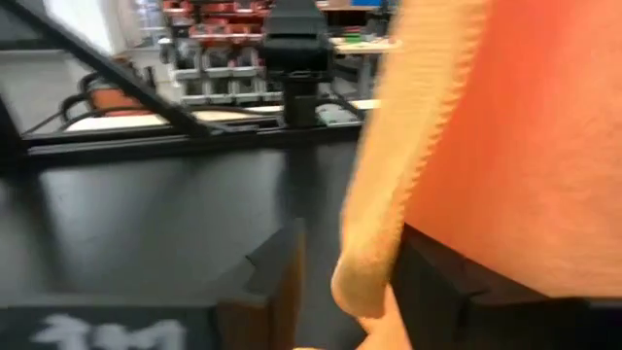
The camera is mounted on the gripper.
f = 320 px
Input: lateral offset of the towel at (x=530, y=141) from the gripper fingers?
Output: Right: 4.3 cm
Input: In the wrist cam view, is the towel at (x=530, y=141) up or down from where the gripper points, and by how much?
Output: Up: 3.7 cm
